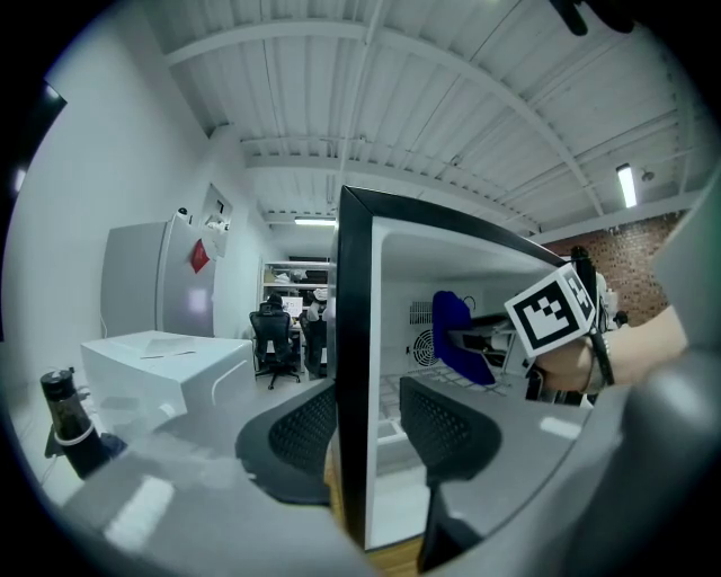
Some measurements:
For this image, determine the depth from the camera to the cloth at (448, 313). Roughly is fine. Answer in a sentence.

Seen from the camera, the cloth at (448, 313) lies at a depth of 26 cm.

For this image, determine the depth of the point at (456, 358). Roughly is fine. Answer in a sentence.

Seen from the camera, the point at (456, 358) lies at a depth of 24 cm.

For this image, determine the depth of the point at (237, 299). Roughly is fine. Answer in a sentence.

Seen from the camera, the point at (237, 299) lies at a depth of 193 cm.

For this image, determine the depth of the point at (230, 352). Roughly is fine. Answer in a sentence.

Seen from the camera, the point at (230, 352) lies at a depth of 33 cm.

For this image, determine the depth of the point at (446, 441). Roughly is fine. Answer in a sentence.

Seen from the camera, the point at (446, 441) lies at a depth of 6 cm.

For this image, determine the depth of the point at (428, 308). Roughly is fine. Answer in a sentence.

Seen from the camera, the point at (428, 308) lies at a depth of 35 cm.

